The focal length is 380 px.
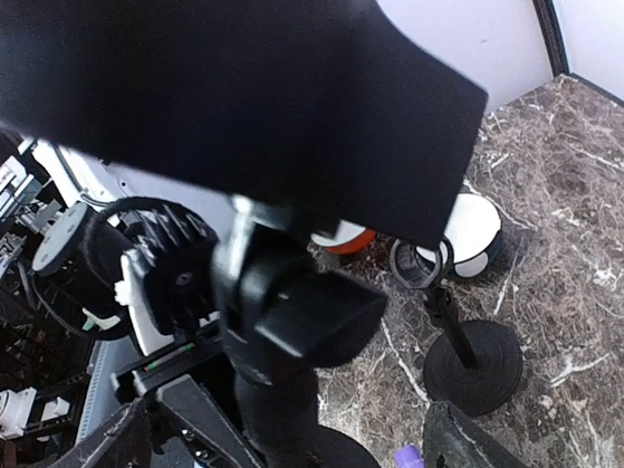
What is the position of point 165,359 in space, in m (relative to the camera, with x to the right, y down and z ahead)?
(-0.073, 0.063, 0.177)

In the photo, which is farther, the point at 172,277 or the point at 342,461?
the point at 342,461

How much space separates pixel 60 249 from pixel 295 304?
7.11 inches

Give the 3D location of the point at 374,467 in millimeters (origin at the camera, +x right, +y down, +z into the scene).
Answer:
(37, 130, 185)

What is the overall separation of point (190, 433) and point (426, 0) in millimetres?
695

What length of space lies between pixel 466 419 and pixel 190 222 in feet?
0.364

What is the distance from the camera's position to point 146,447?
8.9cm

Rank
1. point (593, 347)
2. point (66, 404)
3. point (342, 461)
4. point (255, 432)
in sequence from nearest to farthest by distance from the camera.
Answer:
1. point (255, 432)
2. point (342, 461)
3. point (593, 347)
4. point (66, 404)

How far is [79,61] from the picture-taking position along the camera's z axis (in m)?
0.038

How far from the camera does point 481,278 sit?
0.449 metres

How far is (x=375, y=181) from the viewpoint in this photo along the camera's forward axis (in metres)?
0.061

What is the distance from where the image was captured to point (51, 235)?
20.6 cm

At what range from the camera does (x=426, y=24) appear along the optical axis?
59.1 cm

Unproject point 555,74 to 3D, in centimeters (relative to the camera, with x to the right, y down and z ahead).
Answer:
(51.6, -33.1, 64.7)

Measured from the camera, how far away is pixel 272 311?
0.238ft

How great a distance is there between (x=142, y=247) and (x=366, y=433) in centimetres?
36.7

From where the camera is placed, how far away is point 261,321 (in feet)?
0.241

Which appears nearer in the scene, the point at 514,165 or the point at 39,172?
the point at 514,165

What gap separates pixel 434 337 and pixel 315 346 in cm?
40.6

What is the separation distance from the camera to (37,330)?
279.1 cm

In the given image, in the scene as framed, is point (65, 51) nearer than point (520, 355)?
Yes

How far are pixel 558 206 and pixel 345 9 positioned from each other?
517mm

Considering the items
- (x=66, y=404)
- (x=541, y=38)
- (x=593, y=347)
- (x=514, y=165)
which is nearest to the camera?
(x=593, y=347)
